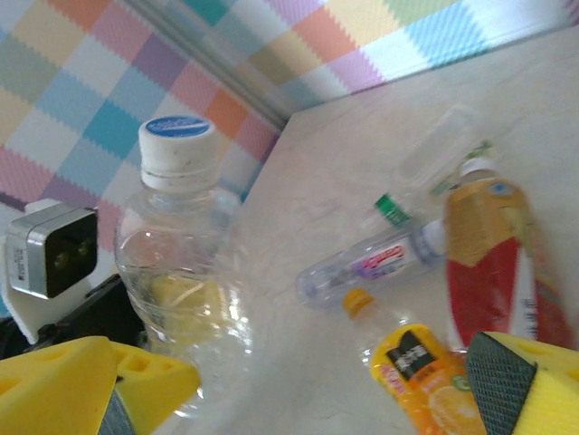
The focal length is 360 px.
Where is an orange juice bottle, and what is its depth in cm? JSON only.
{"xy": [403, 353], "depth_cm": 27.1}
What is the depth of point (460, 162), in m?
0.34
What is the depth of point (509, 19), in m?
0.41
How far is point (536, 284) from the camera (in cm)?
23.3
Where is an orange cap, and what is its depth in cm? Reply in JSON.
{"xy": [358, 298], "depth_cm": 35.3}
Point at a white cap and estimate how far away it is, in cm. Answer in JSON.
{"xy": [477, 163], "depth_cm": 32.6}
